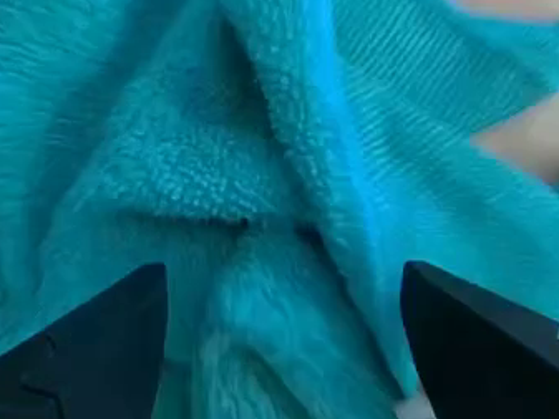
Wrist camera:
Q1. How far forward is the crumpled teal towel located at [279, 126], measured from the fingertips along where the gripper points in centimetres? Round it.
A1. 1 centimeter.

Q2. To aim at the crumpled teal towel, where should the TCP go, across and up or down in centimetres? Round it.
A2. 0 centimeters to the left / 3 centimeters up.

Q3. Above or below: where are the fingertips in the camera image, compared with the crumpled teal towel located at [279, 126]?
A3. The fingertips appear below the crumpled teal towel located at [279, 126] in the camera image.

